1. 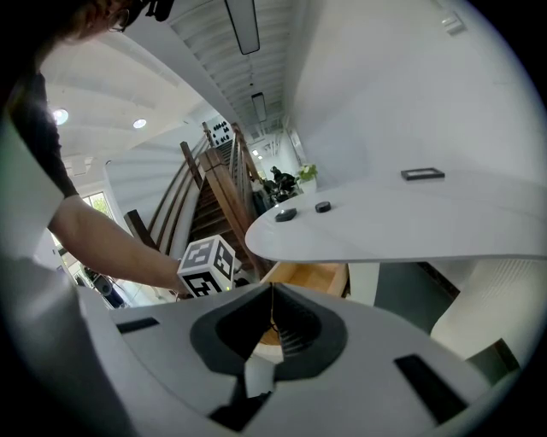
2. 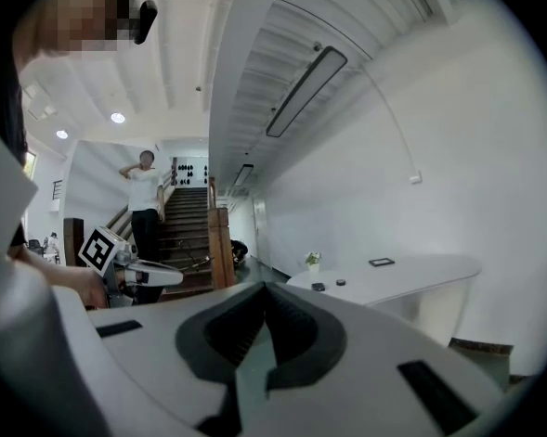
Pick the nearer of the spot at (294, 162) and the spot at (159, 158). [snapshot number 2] the spot at (294, 162)
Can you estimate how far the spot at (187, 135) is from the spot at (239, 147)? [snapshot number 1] 7.9 feet
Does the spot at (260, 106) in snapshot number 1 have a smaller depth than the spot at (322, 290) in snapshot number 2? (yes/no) no
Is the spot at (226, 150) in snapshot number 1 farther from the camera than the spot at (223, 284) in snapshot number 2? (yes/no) yes
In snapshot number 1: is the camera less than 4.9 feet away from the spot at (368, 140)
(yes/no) yes
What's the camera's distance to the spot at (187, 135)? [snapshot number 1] 9.7 feet
